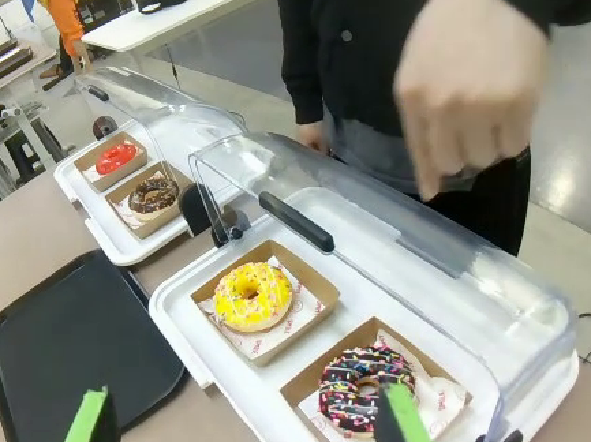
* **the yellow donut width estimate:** 91 millimetres
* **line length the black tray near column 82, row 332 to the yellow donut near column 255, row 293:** 264 millimetres
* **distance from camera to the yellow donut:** 583 millimetres
